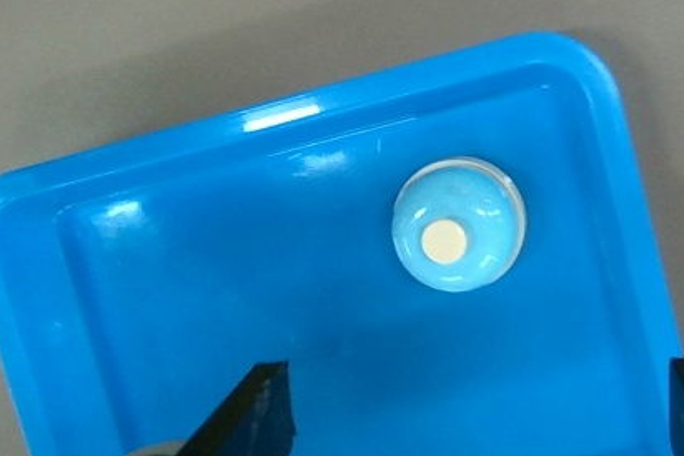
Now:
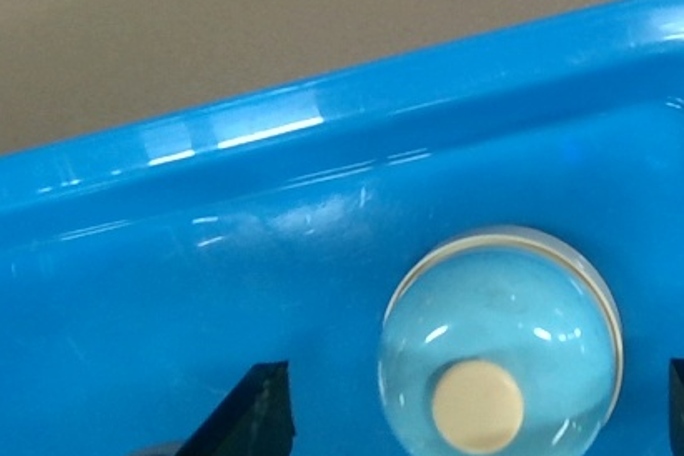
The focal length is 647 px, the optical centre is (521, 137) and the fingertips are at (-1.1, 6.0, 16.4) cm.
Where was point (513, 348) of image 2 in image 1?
[464, 216]
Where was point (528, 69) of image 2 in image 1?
[463, 73]
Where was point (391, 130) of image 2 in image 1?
[393, 106]
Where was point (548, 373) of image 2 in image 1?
[481, 228]
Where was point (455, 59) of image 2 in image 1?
[424, 69]
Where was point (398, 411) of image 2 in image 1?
[403, 246]
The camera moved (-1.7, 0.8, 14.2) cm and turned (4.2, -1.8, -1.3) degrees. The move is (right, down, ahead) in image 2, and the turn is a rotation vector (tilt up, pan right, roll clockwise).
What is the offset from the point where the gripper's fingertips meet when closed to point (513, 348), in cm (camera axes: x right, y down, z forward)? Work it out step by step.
Match in image 1: (464, 216)
Lens distortion: small
Without the rotation = (464, 216) rotated by (-4.2, 1.8, 1.3) degrees = (482, 263)
Parallax in y = 263 − 348 = -85 px
Pixels from centre = 263 − 137 = 126 px
Depth = (focal length × move down − pixels from centre × move ahead) / parallax = (647 × 0.8 − 126 × 14.2) / (-85) = (517.6 − 1789.2) / (-85) = -1271.6 / (-85) = 15.0 cm
Right of the camera = (x − centre x) × depth / focal length = (513 − 521) × 15.0 / 647 = -0.2 cm
Down from the camera = (y − centre y) × depth / focal length = (348 − 137) × 15.0 / 647 = 4.9 cm
From the fingertips = (right, down, depth) − fingertips = (-0.2, 4.9, 15.0) − (-1.1, 6.0, 16.4) = (0.9, -1.1, -1.4) cm
Between the fingers? maybe
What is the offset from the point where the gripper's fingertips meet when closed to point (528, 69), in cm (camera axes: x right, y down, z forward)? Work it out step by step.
Match in image 1: (463, 73)
Lens distortion: small
Without the rotation = (463, 73) rotated by (-4.2, 1.8, 1.3) degrees = (485, 120)
Parallax in y = 120 − 69 = 51 px
Pixels from centre = 120 − 137 = -17 px
Depth = (focal length × move down − pixels from centre × move ahead) / parallax = (647 × 0.8 − (-17) × 14.2) / 51 = (517.6 − (-241.4)) / 51 = 759 / 51 = 14.9 cm
Right of the camera = (x − centre x) × depth / focal length = (528 − 521) × 14.9 / 647 = 0.2 cm
Down from the camera = (y − centre y) × depth / focal length = (69 − 137) × 14.9 / 647 = -1.6 cm
From the fingertips = (right, down, depth) − fingertips = (0.2, -1.6, 14.9) − (-1.1, 6.0, 16.4) = (1.3, -7.6, -1.5) cm
Between the fingers? no
